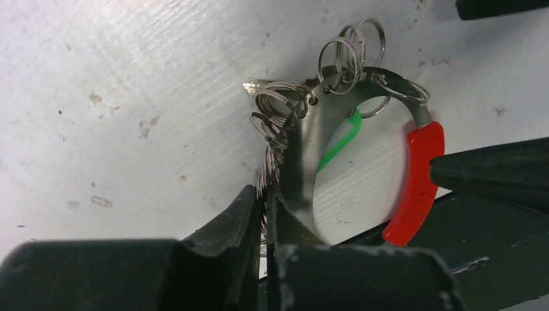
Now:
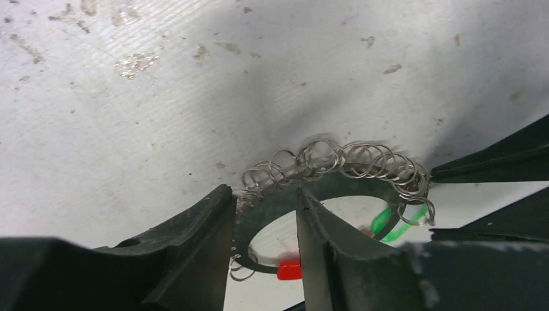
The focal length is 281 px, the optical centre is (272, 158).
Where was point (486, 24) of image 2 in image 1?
out of view
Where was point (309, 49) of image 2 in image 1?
out of view
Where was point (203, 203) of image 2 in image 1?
on the gripper
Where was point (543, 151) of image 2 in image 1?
moved
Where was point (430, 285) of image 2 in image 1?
on the gripper
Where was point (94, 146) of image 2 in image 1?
out of view
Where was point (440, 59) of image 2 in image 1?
out of view
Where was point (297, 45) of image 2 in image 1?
out of view
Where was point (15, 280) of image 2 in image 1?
on the gripper
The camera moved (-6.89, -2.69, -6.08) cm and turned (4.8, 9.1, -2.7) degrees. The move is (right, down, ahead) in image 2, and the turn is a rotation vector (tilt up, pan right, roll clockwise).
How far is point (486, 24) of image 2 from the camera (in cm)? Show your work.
Match in image 1: out of view, so can't triangulate
Depth by eye ~ 16.6 cm
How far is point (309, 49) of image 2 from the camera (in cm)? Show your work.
Match in image 1: out of view, so can't triangulate
Depth by eye ~ 15.7 cm
